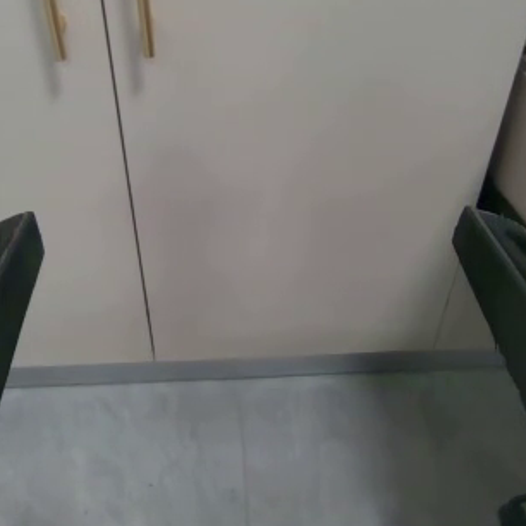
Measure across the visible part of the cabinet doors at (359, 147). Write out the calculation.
Real size: about 40.6 cm
Endpoints: (126, 147), (490, 147)
Size in the image = 490 - 126 = 364 px
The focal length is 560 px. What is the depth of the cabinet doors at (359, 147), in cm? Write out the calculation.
Depth = focal length * real size / size in the image = 560 * 40.6 / 364 = 62.5 cm
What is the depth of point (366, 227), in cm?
68.7
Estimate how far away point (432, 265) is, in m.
0.729
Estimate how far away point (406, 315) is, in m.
0.784
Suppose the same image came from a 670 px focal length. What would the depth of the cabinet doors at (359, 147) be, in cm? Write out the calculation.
Depth = focal length * real size / size in the image = 670 * 40.6 / 364 = 74.7 cm
